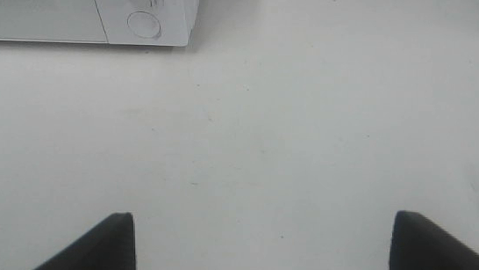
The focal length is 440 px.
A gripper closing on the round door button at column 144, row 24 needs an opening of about 3.5 centimetres.
